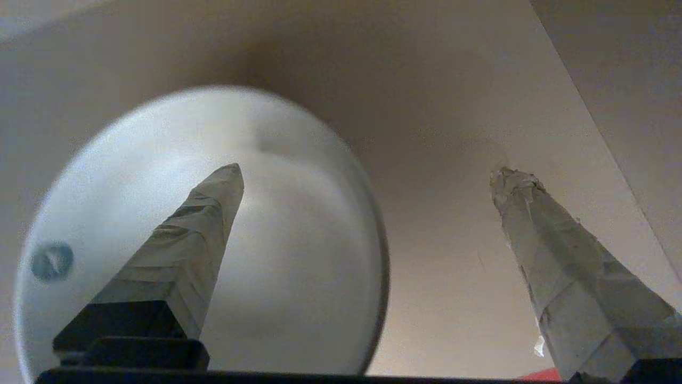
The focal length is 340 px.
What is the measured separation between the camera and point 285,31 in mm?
191

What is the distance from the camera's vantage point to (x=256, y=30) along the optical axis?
7.56 inches

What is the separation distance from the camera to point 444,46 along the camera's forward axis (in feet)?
0.609

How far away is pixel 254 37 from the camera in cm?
19.1

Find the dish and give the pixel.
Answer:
(299, 256)

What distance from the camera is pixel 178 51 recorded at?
190mm

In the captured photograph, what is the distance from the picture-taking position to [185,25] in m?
0.193

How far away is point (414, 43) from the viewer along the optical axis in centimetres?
18.6

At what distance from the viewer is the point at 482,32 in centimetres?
18.6

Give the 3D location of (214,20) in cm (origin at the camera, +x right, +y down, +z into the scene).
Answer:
(-7.2, -9.8, 19.3)

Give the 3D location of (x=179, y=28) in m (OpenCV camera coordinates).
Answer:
(-0.092, -0.093, 0.192)
